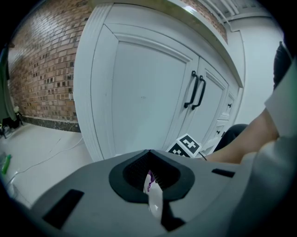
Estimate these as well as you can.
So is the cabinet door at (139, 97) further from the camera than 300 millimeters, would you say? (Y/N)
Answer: N.
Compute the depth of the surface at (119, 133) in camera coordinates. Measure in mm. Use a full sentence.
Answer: From the viewpoint of this photo, the surface at (119, 133) is 198 millimeters away.
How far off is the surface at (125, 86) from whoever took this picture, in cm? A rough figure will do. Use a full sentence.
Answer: In camera coordinates, the surface at (125, 86) has a depth of 15 centimeters.
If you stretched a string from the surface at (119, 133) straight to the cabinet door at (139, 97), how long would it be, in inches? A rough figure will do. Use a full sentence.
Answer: Measured in 3D, the distance from the surface at (119, 133) to the cabinet door at (139, 97) is 5 inches.
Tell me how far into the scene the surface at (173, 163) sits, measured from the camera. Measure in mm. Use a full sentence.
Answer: The z-distance from the camera to the surface at (173, 163) is 66 millimeters.
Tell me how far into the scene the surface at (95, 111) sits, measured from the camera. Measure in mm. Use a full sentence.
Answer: Seen from the camera, the surface at (95, 111) lies at a depth of 148 millimeters.
